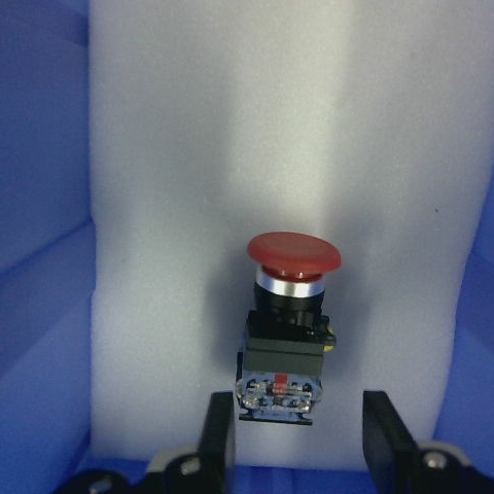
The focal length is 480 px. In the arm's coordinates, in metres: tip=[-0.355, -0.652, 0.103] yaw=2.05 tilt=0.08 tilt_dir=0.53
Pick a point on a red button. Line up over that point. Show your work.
Red button: pixel (293, 256)
Where the gripper would land: (290, 367)
Offset right in the picture ≈ 0.003 m
Offset up in the picture ≈ 0.047 m
Picture right, in the arm's axes = (cos(yaw), sin(yaw)) = (cos(2.05), sin(2.05)) = (-0.461, 0.887)
Picture up, in the arm's axes = (-sin(yaw), cos(yaw)) = (-0.887, -0.461)
Move = offset right × picture right + offset up × picture up = 0.003 × (-0.461, 0.887) + 0.047 × (-0.887, -0.461) = (-0.043, -0.019) m
Target = tip + move = (-0.355, -0.652) + (-0.043, -0.019) = (-0.398, -0.671) m
Length of the move = √((-0.043)² + (-0.019)²) = 0.047 m
Lined up before the move (within 0.02 m)? 0.047 ≥ 0.02, so no
